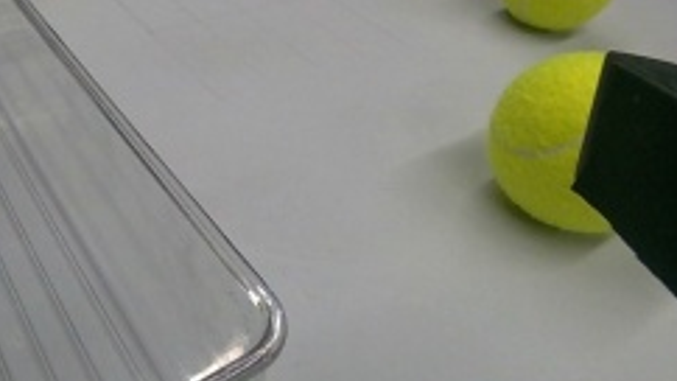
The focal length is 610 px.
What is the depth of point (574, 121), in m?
0.205
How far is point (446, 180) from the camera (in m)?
0.248
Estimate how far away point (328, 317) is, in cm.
19.1
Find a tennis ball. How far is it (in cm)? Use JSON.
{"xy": [544, 102], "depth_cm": 21.3}
